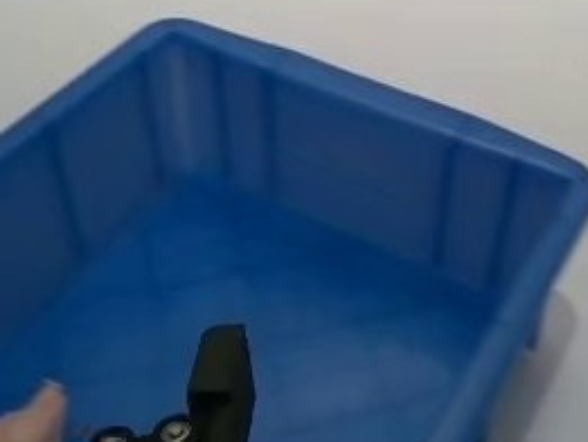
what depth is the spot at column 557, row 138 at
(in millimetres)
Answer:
396 mm.
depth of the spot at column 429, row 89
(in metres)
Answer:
0.422 m.
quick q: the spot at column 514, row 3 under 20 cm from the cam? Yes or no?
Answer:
No.
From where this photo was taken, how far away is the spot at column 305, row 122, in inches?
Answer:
12.9 in.
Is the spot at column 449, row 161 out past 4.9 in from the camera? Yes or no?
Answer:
Yes.
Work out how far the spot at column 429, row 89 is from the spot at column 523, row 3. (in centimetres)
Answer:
9.3 cm.
